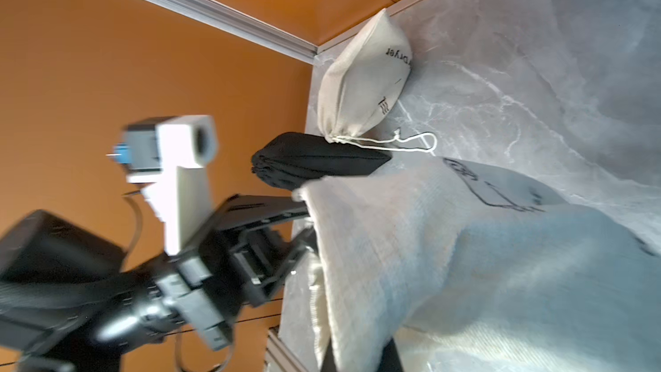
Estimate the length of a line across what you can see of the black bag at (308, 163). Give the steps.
Real span ≈ 20.1 cm
Opposite edges: (254, 155), (370, 173)
Span in pixels = √((370 - 254)² + (173 - 155)²) = 117 px
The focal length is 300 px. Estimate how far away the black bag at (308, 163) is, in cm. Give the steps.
Depth = focal length · real span / span in pixels = 300 · 20.1 / 117 = 51.5 cm
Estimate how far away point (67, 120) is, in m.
0.577
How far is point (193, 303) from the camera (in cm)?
18.6
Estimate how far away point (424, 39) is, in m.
0.530
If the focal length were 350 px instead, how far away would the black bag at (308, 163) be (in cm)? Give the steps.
Depth = focal length · real span / span in pixels = 350 · 20.1 / 117 = 60.1 cm
